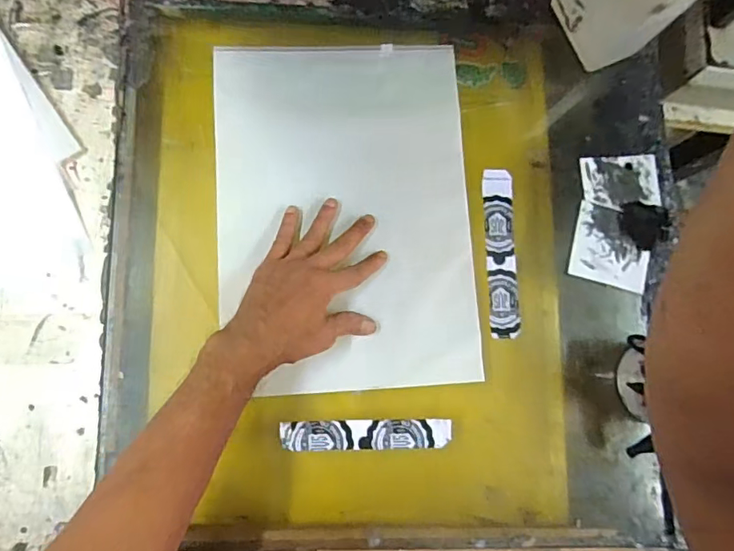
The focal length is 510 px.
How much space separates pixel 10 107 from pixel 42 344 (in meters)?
0.226

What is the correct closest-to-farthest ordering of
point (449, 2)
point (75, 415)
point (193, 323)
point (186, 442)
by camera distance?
1. point (186, 442)
2. point (75, 415)
3. point (193, 323)
4. point (449, 2)

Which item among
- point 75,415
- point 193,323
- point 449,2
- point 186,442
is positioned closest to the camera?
point 186,442

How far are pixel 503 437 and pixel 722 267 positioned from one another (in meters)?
0.407

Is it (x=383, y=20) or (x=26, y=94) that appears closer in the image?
(x=26, y=94)

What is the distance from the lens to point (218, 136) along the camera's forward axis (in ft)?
1.610

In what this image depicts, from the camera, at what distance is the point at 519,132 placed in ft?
1.979

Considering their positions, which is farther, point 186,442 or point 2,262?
point 2,262

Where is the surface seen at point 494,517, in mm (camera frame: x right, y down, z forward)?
(118, 227, 489)

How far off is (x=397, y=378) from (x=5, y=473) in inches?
14.13

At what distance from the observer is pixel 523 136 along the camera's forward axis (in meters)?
0.601

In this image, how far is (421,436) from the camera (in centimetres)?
48.4

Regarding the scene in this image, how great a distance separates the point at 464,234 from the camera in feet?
1.707

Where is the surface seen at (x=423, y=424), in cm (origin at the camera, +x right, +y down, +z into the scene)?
(5.2, 14.1, 48.7)

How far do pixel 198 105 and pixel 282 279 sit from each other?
0.759 feet

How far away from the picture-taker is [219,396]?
0.370 metres

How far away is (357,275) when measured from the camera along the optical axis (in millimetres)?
463

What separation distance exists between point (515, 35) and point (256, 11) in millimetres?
288

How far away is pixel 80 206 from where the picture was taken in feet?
1.522

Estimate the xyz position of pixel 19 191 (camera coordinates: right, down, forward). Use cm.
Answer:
(-32.7, -7.9, 45.5)

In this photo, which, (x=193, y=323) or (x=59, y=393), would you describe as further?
(x=193, y=323)

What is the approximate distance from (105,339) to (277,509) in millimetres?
235

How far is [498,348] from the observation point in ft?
1.806
